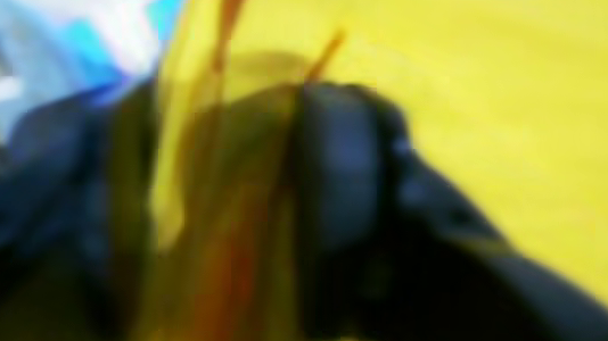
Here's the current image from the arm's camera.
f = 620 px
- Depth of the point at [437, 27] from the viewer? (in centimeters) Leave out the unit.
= 12.8
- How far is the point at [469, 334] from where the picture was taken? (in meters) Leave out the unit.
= 0.078
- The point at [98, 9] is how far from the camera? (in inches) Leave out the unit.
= 4.1
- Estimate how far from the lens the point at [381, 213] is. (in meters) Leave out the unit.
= 0.089
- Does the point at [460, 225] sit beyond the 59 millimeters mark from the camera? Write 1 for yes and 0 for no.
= 1
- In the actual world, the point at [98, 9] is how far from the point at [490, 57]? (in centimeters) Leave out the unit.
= 8.0
